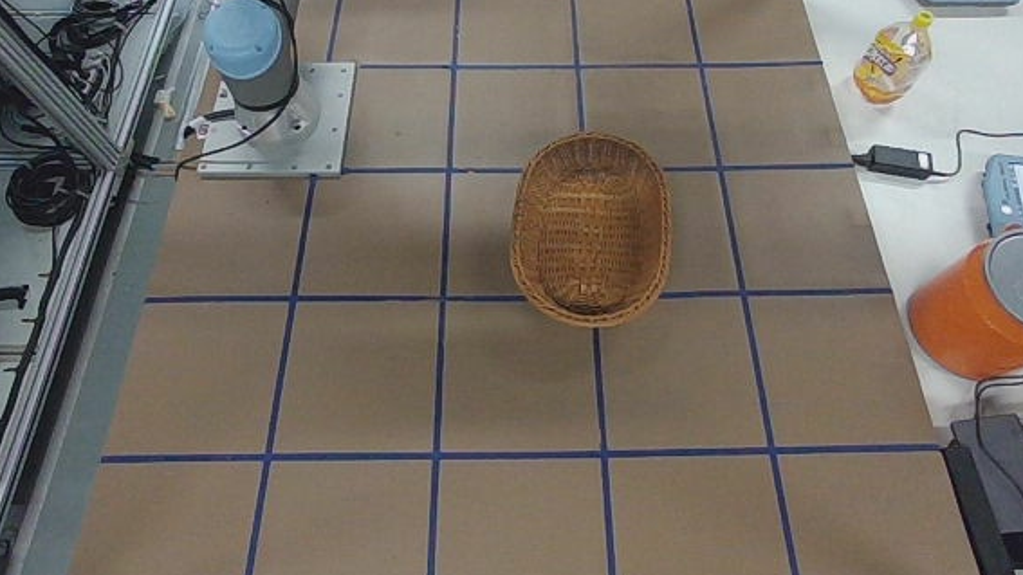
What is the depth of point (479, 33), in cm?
134.4
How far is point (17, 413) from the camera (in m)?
1.614
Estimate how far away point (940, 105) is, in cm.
134.4
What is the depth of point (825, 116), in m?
1.231
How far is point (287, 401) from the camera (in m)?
0.982
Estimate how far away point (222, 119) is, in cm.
121.5
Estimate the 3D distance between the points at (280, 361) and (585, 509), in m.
0.497
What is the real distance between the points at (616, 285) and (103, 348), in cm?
153.7
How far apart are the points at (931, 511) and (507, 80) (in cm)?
95.1
